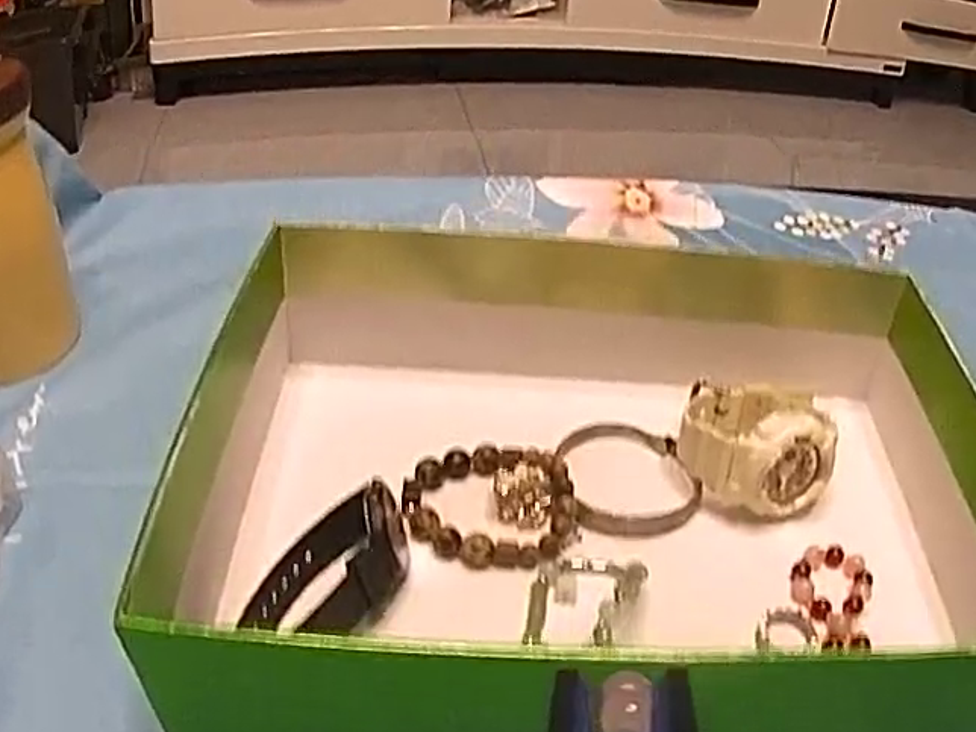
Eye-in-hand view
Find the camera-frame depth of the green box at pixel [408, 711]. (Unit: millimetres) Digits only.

234

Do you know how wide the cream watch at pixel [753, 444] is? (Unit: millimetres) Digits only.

63

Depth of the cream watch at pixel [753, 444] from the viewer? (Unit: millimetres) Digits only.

346

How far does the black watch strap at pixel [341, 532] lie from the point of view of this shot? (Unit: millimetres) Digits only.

307

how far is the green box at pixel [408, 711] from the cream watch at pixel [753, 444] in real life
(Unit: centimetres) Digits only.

17.0

